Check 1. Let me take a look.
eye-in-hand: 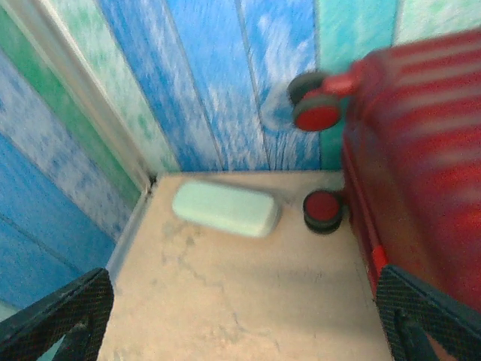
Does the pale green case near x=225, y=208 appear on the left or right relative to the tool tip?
Left
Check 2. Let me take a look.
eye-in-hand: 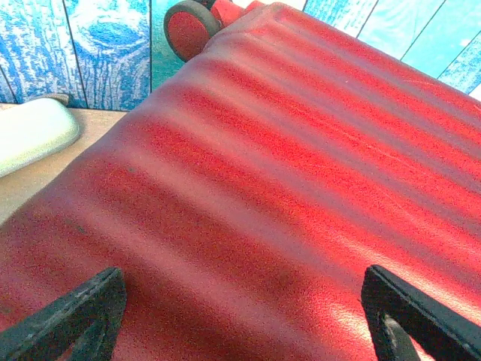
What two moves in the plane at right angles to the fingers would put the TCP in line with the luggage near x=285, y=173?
20 mm to the right, 12 mm up
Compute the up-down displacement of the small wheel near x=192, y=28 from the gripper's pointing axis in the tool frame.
75 mm up
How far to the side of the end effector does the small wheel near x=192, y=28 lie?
46 mm to the left
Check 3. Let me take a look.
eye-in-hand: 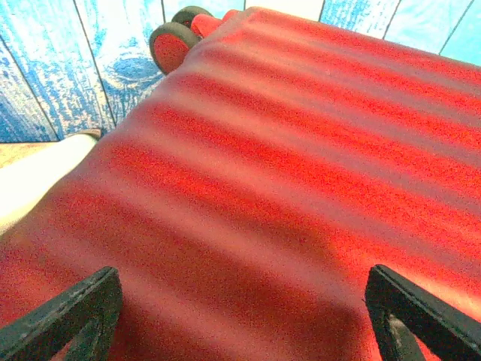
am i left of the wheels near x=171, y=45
No
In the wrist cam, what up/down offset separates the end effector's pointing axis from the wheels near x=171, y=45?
62 mm up
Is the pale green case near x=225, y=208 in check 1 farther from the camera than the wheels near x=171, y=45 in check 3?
Yes
